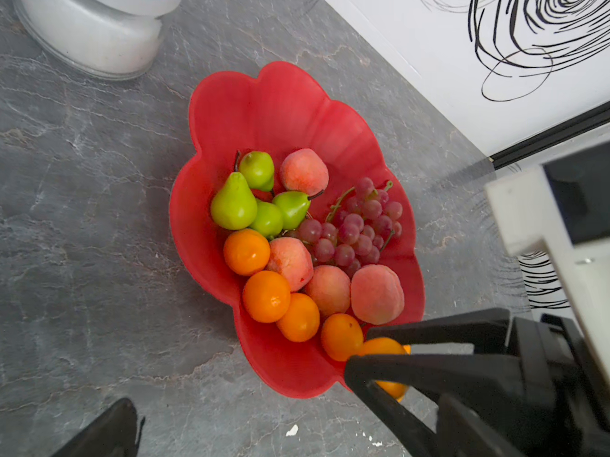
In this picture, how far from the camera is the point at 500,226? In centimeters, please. Roughly 13.0 centimeters from the viewpoint.
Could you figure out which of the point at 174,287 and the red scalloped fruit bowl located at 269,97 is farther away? The red scalloped fruit bowl located at 269,97 is further away.
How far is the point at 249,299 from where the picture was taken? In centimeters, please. Estimated at 19.7 centimeters.
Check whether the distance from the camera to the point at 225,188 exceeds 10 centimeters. Yep
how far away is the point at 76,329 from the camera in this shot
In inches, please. Estimated at 6.2 inches.
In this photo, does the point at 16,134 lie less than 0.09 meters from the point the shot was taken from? Nope
